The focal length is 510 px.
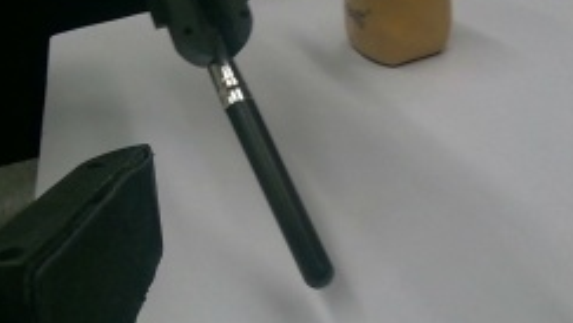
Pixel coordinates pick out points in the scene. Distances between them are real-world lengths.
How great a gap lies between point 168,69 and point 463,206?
261 mm

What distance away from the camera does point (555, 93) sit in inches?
11.76

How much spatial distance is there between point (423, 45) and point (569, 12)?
5.78 inches

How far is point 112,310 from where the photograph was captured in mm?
77

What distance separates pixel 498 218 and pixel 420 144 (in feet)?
0.219

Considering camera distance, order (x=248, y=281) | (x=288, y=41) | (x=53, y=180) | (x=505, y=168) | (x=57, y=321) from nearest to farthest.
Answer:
(x=57, y=321), (x=248, y=281), (x=505, y=168), (x=53, y=180), (x=288, y=41)

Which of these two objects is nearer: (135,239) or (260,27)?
(135,239)

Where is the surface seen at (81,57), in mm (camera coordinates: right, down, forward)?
(-173, -89, 447)

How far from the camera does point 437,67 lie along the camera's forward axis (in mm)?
350

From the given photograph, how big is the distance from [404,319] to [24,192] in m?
1.720

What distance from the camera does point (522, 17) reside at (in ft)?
1.305

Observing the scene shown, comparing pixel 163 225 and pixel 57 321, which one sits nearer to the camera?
pixel 57 321

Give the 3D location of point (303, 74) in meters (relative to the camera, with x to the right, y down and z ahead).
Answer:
(0.013, -0.063, 0.369)

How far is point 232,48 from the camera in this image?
198mm

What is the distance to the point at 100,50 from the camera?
455 millimetres

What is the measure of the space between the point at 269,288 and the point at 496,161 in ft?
0.434

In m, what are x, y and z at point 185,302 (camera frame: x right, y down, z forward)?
(-0.040, 0.057, 0.214)

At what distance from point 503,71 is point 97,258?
0.318 m

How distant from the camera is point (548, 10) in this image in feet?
1.319

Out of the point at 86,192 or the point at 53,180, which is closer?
the point at 86,192

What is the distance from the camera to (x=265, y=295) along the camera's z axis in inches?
8.25

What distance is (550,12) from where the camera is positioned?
39.9cm

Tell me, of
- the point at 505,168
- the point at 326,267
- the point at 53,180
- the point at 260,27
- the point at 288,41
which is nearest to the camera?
the point at 326,267
